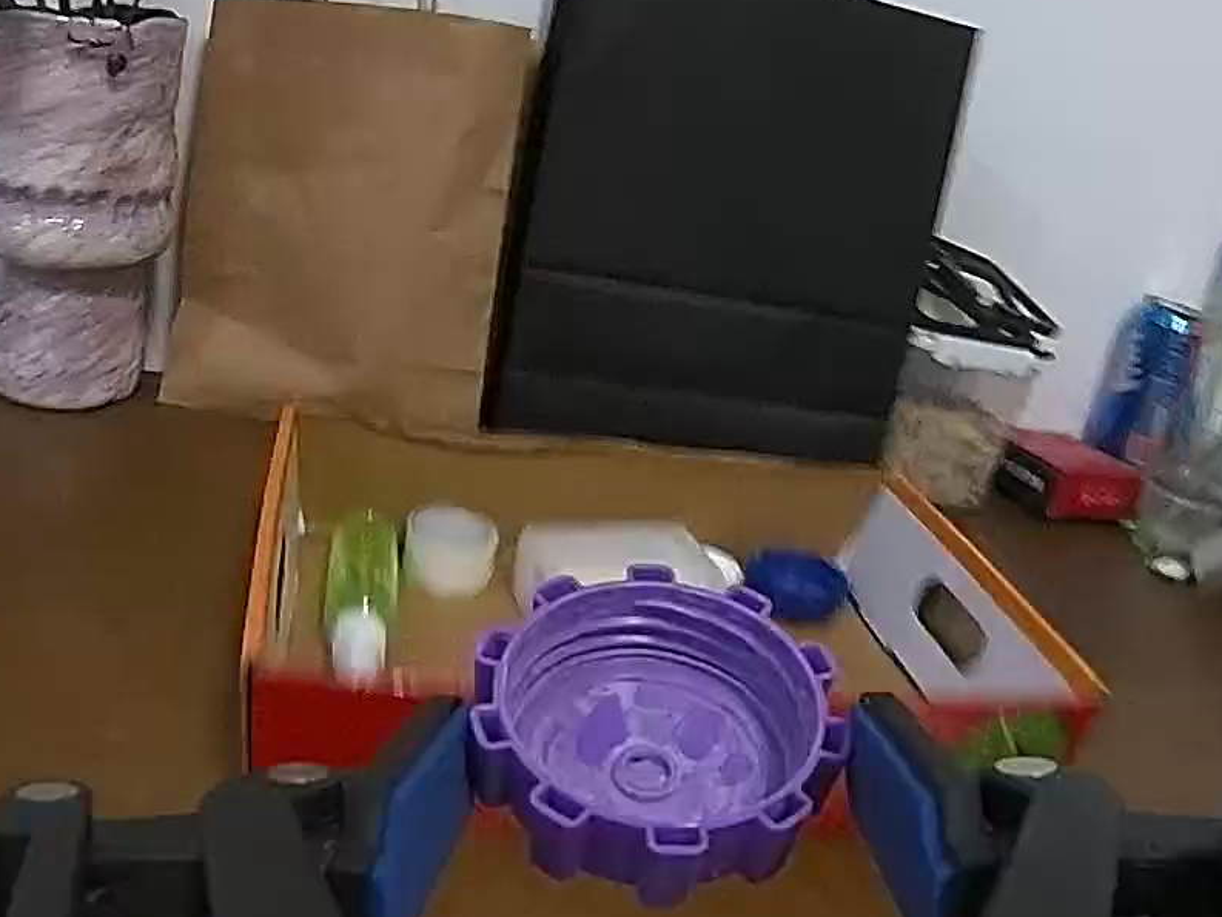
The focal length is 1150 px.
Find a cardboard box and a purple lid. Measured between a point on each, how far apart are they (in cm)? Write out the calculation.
Cardboard box: pixel (325, 463), depth ≈ 54.8 cm
Purple lid: pixel (658, 734), depth ≈ 15.9 cm
Gap across the image ≈ 16.9 cm
Depth gap = 54.8 - 15.9 = 38.9 cm
Distance = √(gap across the image² + depth gap²) = √(16.9² + 38.9²) = 42.4 cm
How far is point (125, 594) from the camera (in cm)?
47.6
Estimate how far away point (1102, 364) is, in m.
0.898
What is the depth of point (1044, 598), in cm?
68.0
